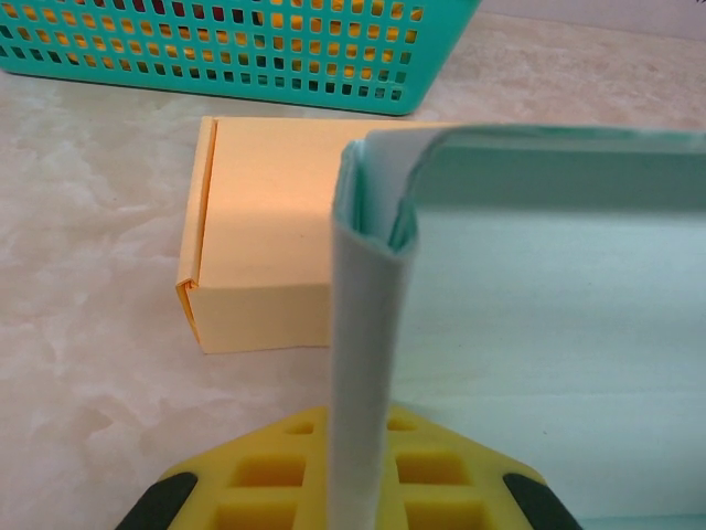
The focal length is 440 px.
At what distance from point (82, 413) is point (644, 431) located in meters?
0.174

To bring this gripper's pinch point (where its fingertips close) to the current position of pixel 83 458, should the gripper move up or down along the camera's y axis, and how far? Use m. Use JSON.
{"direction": "down", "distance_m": 0.029}

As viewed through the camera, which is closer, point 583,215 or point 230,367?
point 583,215

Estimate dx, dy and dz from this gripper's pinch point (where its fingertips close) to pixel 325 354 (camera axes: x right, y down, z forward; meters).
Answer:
(-0.009, 0.001, 0.083)

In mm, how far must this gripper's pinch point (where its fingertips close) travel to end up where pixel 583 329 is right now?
55

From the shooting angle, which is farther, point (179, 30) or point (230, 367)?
point (179, 30)

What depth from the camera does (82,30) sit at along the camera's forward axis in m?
0.245

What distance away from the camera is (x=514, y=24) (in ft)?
1.415

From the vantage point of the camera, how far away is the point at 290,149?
193 millimetres

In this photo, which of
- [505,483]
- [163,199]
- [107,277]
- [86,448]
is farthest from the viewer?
[163,199]

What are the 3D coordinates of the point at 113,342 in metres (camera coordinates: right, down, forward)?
(-0.092, 0.029, 0.170)

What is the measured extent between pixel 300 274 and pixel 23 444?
0.108m

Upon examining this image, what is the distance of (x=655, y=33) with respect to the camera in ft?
1.494

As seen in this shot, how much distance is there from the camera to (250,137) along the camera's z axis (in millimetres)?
196

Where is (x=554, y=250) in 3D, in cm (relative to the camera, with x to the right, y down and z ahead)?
(4.2, -0.4, 8.6)

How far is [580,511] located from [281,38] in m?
0.262

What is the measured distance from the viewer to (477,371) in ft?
0.311

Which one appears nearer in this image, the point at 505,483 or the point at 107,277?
the point at 505,483

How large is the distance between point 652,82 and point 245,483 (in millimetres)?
468

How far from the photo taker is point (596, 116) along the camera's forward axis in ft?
1.082

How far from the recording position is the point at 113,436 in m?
0.148

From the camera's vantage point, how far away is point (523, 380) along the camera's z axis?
97mm

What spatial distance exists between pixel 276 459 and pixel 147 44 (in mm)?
265

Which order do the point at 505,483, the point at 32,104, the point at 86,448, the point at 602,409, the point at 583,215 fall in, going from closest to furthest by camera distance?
the point at 505,483 < the point at 583,215 < the point at 602,409 < the point at 86,448 < the point at 32,104

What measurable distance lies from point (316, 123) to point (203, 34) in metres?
0.102

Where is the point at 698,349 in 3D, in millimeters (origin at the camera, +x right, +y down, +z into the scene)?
(82, 19, 99)

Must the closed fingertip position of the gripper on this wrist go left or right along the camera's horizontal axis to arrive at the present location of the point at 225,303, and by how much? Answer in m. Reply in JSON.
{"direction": "left", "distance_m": 0.042}
